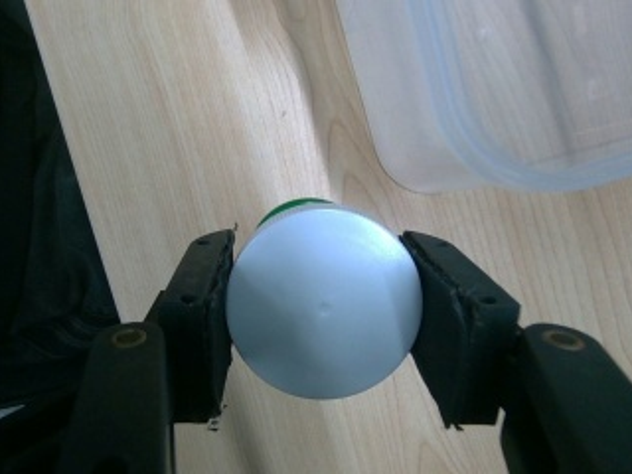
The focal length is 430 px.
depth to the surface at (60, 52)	20.7 centimeters.
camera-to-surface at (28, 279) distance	28.3 centimeters.
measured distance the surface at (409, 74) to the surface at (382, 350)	17.8 centimeters.
